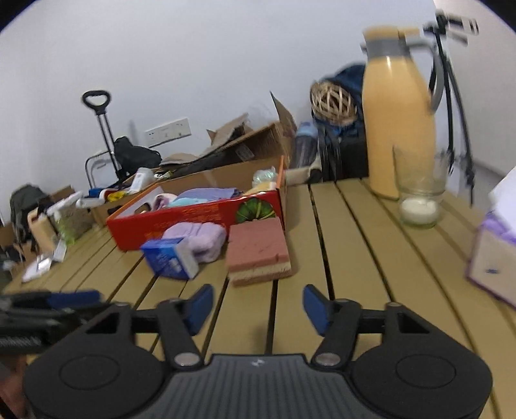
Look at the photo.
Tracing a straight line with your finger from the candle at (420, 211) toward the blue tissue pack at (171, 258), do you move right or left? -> Left
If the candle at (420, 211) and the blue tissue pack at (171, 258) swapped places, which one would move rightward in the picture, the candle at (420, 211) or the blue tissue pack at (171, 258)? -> The blue tissue pack
